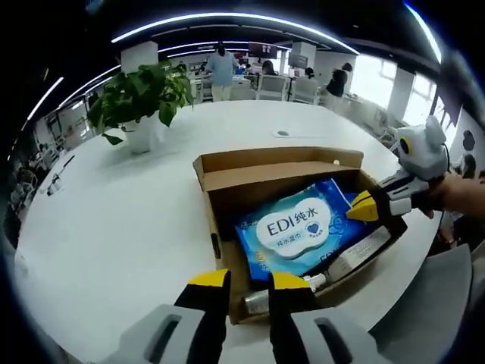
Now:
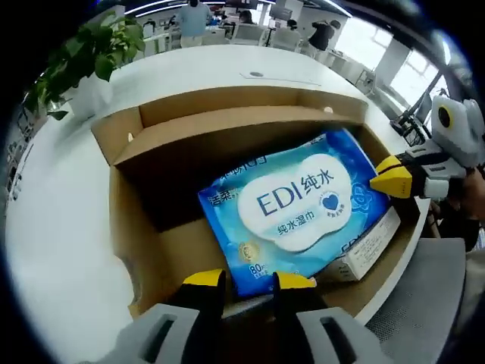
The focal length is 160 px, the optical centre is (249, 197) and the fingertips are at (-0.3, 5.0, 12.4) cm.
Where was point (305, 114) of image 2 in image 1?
[315, 168]
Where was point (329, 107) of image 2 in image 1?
[336, 160]
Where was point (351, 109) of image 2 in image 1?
[352, 160]
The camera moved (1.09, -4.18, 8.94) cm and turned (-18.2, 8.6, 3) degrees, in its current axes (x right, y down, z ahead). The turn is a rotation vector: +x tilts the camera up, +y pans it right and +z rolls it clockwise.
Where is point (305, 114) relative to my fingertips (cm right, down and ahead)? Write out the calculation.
In image 1: (315, 168)
Lens distortion: significant, but it mostly cancels in the depth
Without the rotation = (315, 168) rotated by (18.2, -8.6, -3) degrees = (291, 110)
Parallax in x = 291 - 305 = -14 px
Pixels from centre = 291 - 249 = 42 px
Depth = (focal length * move right - pixels from centre * move ahead) / parallax = (160 * 1.09 - 42 * 8.94) / (-14) = (174.4 - 375.48) / (-14) = -201.08 / (-14) = 14.4 cm
Right of the camera: about 5.8 cm
Down from the camera: about -8.7 cm
Offset = (right, down, depth) - fingertips = (5.8, -8.7, 14.4) - (-0.3, 5.0, 12.4) = (6.1, -13.7, 2.0) cm
Between the fingers? no
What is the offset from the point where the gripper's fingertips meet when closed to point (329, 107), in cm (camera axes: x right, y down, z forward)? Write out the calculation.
In image 1: (336, 160)
Lens distortion: too large to triangulate
Depth: about 21.8 cm
Right of the camera: about 13.6 cm
Down from the camera: about -15.6 cm
Offset = (right, down, depth) - fingertips = (13.6, -15.6, 21.8) - (-0.3, 5.0, 12.4) = (13.9, -20.6, 9.4) cm
Between the fingers? no
